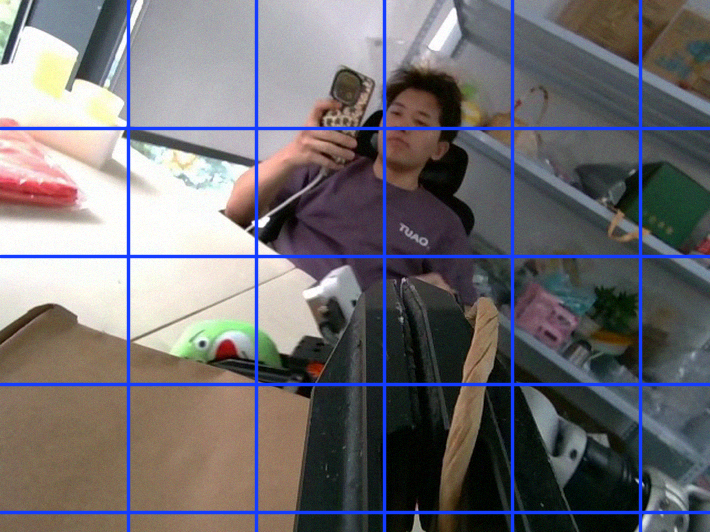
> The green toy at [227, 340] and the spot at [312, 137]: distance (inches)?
20.9 inches.
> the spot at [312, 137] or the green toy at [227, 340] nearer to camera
The green toy at [227, 340].
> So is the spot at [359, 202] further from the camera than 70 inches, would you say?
No.
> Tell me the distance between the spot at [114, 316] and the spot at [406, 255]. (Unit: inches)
28.4 inches.
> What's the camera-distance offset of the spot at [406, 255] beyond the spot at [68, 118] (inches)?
18.1 inches.
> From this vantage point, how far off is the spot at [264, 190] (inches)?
36.4 inches.
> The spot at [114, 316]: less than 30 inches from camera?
Yes.
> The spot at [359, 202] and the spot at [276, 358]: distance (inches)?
28.1 inches.
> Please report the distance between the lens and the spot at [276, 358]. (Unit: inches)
13.5 inches.
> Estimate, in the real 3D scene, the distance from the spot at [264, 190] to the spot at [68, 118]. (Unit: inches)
16.3 inches.
